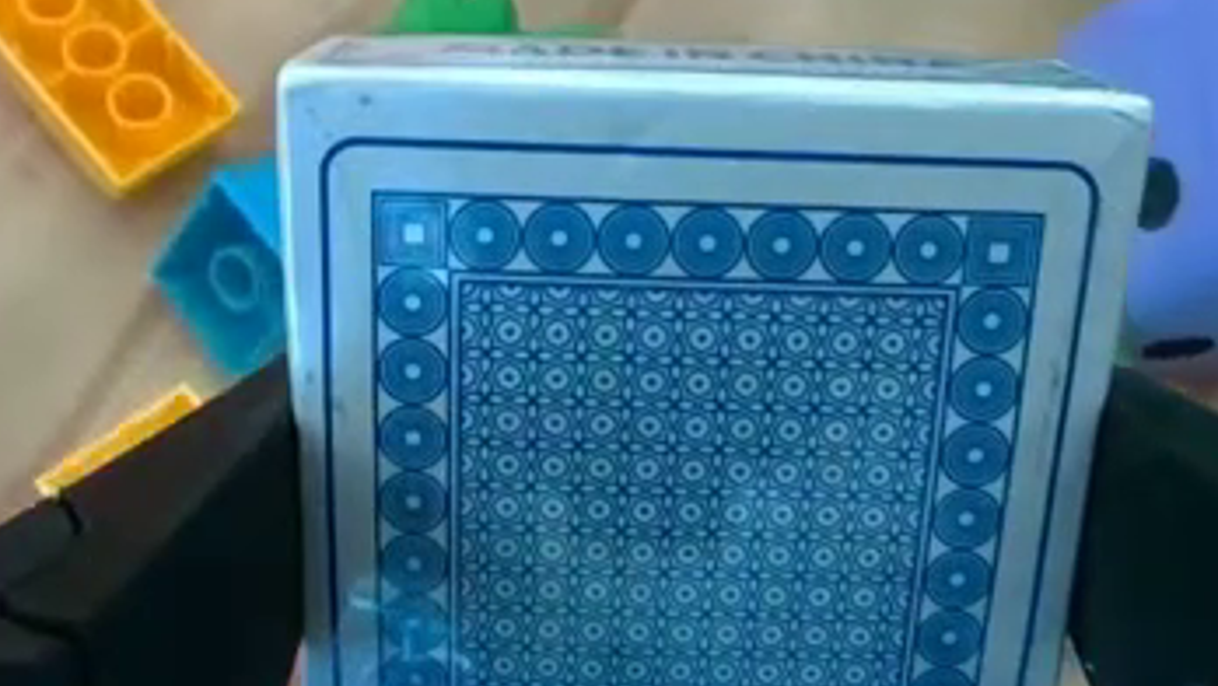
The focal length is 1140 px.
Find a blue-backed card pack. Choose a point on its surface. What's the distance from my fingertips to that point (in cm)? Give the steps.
Where the fingertips would meet: at (681, 394), depth ≈ 11.0 cm
Blue-backed card pack: at (701, 278), depth ≈ 8.6 cm
Ahead = object depth − fingertip depth = 8.6 − 11.0 = -2.4 cm
Right of the fingertips ≈ -0.1 cm
Down from the fingertips ≈ -1.3 cm
Distance = √(ahead² + right² + down²) = √((-2.4)² + (-0.1)² + (-1.3)²) = 2.7 cm
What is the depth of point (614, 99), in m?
0.08
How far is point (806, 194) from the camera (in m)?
0.08
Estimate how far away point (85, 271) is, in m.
0.25
